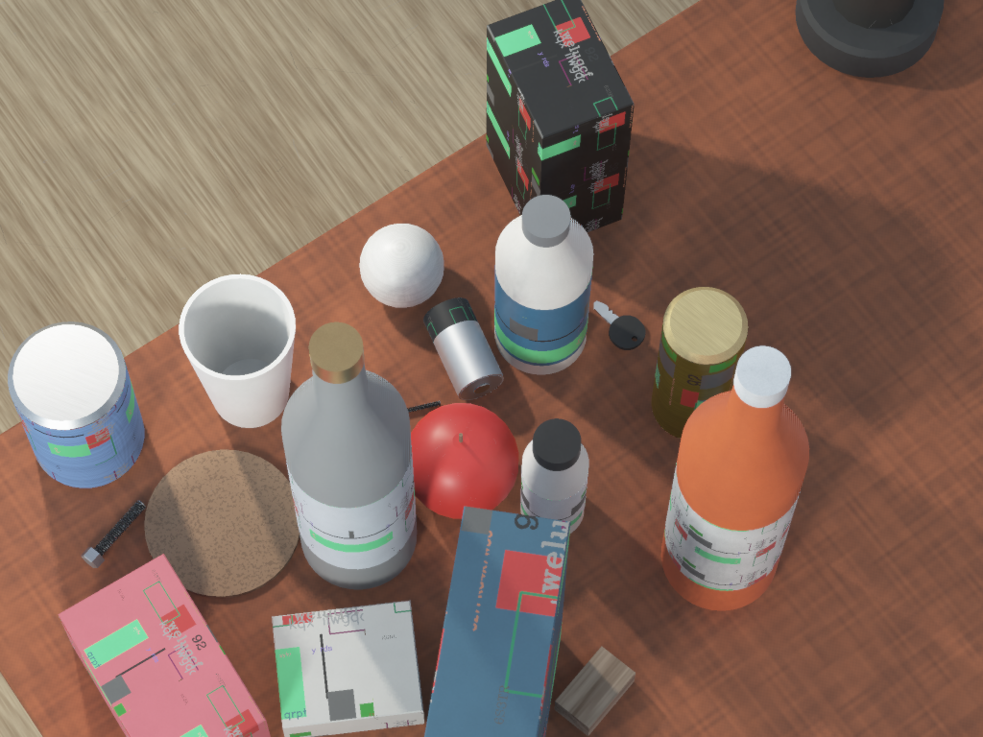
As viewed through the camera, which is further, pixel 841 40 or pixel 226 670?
pixel 841 40

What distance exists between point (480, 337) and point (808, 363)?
0.730 ft

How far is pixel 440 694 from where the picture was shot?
148.3cm

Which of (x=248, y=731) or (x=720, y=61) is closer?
(x=248, y=731)

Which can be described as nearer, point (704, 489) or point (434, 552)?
point (704, 489)

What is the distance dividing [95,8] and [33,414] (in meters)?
1.163

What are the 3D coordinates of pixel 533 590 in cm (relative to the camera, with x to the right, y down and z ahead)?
(2.3, 12.5, 150.8)

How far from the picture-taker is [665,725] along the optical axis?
5.579ft

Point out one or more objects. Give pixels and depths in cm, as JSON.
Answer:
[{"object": "block", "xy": [594, 691], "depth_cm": 169.0}, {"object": "ball", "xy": [401, 265], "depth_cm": 177.0}]

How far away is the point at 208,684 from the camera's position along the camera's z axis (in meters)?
1.644

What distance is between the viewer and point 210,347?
5.768ft

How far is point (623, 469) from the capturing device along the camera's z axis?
1.770m

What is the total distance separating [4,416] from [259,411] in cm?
88.0

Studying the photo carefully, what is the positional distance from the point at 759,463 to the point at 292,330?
1.085 ft

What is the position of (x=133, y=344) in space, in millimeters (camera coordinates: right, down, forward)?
(-347, -23, 2601)

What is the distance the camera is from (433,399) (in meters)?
1.790

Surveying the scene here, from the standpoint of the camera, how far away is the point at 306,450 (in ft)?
5.108

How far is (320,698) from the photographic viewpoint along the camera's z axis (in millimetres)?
1677
